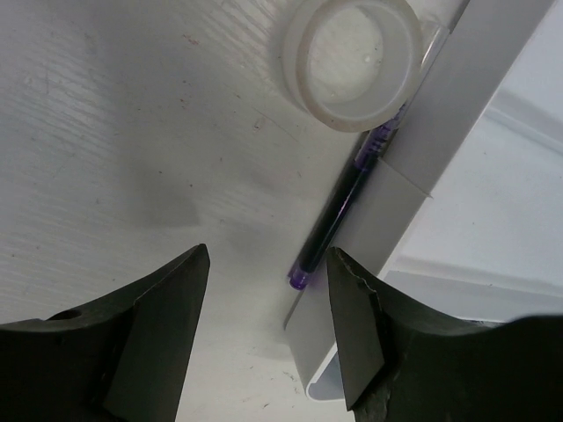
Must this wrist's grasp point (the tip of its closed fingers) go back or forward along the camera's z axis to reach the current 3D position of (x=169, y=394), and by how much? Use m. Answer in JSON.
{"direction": "back", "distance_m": 0.047}

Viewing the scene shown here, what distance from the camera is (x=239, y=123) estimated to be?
0.462 ft

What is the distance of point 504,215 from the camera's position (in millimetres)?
217

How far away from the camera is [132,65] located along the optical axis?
4.69 inches

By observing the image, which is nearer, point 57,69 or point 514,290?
point 57,69

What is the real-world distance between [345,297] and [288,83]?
0.08 meters

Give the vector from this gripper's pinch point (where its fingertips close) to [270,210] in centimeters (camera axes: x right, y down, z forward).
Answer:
(0.1, -1.9, 1.9)

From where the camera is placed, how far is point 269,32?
4.94 inches

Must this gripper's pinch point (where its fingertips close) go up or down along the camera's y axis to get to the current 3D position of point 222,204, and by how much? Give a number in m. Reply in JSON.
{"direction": "up", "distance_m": 0.022}

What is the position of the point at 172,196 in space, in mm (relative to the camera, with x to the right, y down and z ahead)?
(-47, -9, 150)

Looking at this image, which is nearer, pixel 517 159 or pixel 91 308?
pixel 91 308

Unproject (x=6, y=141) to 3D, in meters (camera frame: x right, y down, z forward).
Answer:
(-0.098, -0.026, 0.121)

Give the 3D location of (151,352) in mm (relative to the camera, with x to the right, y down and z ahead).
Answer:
(-34, 35, 88)

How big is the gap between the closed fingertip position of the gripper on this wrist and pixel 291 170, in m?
0.04

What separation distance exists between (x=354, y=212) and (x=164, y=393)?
0.12 metres

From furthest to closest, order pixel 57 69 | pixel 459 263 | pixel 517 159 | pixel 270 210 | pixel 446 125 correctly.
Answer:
pixel 459 263 → pixel 517 159 → pixel 270 210 → pixel 446 125 → pixel 57 69

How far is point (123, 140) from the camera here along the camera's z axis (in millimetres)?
132

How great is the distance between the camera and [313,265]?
19.1cm

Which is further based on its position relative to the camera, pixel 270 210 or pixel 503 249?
pixel 503 249

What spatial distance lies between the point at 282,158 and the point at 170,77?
5.7 centimetres

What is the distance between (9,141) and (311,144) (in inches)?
4.56

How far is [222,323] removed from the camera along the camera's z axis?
0.20 meters

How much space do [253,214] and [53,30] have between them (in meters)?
0.10

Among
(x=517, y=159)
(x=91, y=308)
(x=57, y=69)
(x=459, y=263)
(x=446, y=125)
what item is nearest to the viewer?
(x=91, y=308)

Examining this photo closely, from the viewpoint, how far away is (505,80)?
11.9 cm

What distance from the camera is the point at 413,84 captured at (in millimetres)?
132
